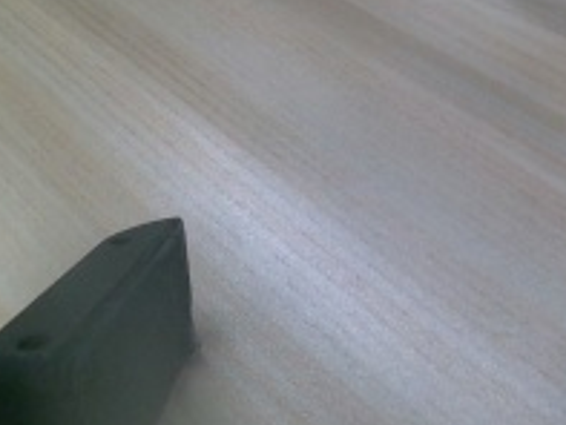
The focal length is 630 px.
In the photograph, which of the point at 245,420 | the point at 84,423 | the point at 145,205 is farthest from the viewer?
the point at 145,205

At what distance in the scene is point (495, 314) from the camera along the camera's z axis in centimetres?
10.2

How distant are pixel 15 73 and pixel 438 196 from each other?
9.4 centimetres

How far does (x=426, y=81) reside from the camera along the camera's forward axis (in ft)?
0.42

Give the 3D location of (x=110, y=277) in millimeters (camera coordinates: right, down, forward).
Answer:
(-20, 8, 76)

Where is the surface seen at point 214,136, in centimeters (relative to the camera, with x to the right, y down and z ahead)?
(-1.3, -1.5, 12.8)

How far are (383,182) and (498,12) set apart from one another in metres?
0.05

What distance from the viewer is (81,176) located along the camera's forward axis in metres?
0.13

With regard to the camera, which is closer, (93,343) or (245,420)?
(93,343)

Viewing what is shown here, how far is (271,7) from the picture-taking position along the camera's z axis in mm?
144

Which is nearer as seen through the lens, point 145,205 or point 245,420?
point 245,420

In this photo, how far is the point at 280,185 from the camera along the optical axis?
0.12m

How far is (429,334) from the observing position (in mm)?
102

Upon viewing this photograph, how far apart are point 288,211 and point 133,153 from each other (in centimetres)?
3.4

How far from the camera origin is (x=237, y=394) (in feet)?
0.33

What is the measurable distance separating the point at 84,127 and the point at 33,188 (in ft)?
0.05

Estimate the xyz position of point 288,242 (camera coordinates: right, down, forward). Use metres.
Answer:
(0.001, 0.005, 0.114)

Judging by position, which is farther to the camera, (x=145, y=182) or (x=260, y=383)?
(x=145, y=182)

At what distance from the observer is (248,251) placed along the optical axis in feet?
0.38

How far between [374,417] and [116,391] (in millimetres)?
43

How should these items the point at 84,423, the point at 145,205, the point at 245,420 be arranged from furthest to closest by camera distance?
the point at 145,205 → the point at 245,420 → the point at 84,423

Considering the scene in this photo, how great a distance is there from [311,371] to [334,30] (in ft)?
0.25

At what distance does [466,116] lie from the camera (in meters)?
0.12
